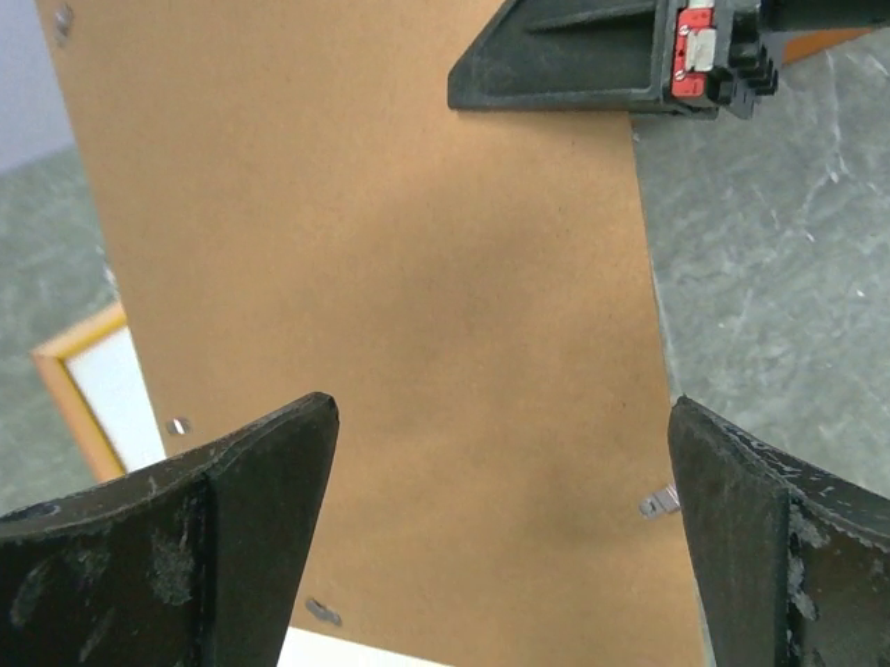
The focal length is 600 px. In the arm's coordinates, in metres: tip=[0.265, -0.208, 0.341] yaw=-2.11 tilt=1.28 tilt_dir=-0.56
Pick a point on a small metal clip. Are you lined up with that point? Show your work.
Small metal clip: at (662, 503)
Spot straight below the gripper: (491, 473)
Gap right in the image: about 0.058 m
Gap up in the image: about -0.014 m
Image right, in the arm's axes = (cos(yaw), sin(yaw)) = (cos(-2.11), sin(-2.11)) = (-0.513, -0.858)
Image up, in the arm's axes = (-sin(yaw), cos(yaw)) = (0.858, -0.513)
Move = gap right * image right + gap up * image up = 0.058 * (-0.513, -0.858) + (-0.014) * (0.858, -0.513) = (-0.042, -0.043) m
Target = tip + move = (0.265, -0.208) + (-0.042, -0.043) = (0.223, -0.251) m
Distance to move = sqrt((-0.042)^2 + (-0.043)^2) = 0.060 m
Lined up (within 0.02 m)? 0.060 >= 0.02, so no
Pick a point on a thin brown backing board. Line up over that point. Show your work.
Thin brown backing board: at (376, 246)
Spot straight below the gripper: (491, 473)
Gap right in the image: about -0.049 m
Gap up in the image: about 0.084 m
Image right, in the arm's axes = (cos(yaw), sin(yaw)) = (cos(-2.11), sin(-2.11)) = (-0.513, -0.858)
Image up, in the arm's axes = (-sin(yaw), cos(yaw)) = (0.858, -0.513)
Move = gap right * image right + gap up * image up = -0.049 * (-0.513, -0.858) + 0.084 * (0.858, -0.513) = (0.097, -0.001) m
Target = tip + move = (0.265, -0.208) + (0.097, -0.001) = (0.362, -0.209) m
Distance to move = sqrt(0.097^2 + (-0.001)^2) = 0.097 m
Lined up to begin with (within 0.02 m)? 0.097 >= 0.02, so no
